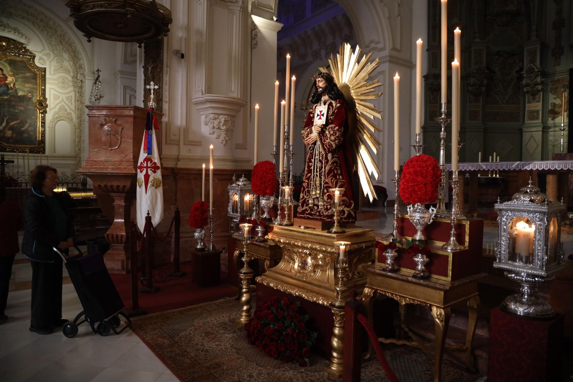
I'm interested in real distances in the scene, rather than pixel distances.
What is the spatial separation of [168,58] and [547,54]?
933 centimetres

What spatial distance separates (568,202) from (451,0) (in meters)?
6.51

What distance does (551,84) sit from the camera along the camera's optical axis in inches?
391

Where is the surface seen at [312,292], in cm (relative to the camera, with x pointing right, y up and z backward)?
(22, -85, -333)

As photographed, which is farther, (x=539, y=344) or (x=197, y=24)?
(x=197, y=24)

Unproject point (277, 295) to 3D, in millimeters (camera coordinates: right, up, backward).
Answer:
(-86, -962, -3664)

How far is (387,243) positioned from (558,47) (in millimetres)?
10002

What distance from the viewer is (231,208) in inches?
217

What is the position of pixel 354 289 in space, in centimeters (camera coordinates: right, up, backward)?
(38, -55, -221)

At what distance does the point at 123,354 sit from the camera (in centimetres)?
321

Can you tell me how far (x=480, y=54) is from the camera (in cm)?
1041

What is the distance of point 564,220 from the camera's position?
8.71 feet

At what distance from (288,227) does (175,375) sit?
153cm

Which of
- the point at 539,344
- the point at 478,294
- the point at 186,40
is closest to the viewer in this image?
the point at 539,344

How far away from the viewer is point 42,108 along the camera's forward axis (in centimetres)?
1166

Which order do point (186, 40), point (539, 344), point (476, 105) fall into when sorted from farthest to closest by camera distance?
point (476, 105)
point (186, 40)
point (539, 344)

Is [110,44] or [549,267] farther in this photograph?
[110,44]

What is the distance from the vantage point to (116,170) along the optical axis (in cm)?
563

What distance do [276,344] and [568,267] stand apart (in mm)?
2362

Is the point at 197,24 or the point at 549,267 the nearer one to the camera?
the point at 549,267

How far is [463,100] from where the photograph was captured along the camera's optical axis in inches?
421

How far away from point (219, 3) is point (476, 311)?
6030 mm

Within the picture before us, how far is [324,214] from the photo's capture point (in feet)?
11.7
